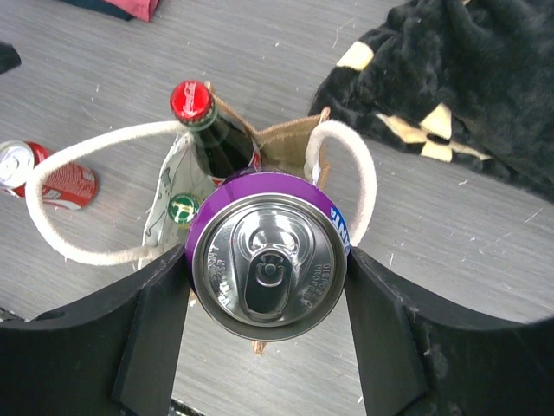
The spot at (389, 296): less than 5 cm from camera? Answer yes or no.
No.
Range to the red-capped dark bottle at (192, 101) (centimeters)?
About 21.4 cm.
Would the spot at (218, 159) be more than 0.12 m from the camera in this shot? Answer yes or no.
Yes.
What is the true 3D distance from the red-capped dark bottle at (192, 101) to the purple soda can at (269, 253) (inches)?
About 5.4 in.
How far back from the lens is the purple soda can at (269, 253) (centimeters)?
About 11.7 cm.
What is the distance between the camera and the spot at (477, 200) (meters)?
About 0.428 m.
